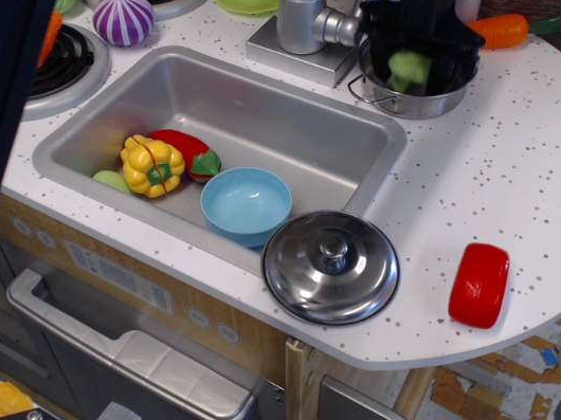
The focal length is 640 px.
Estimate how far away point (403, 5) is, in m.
0.478
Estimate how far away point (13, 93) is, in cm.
16.8
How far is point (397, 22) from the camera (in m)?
0.495
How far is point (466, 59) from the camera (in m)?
0.494
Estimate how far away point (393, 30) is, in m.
0.516
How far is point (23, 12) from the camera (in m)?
0.161
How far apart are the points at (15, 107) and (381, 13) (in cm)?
37.5
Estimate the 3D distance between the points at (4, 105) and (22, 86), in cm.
0.7
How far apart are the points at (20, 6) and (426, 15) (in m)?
0.361
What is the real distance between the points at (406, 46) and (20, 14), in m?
0.392
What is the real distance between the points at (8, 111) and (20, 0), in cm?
2.9
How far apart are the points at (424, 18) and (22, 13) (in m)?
0.362
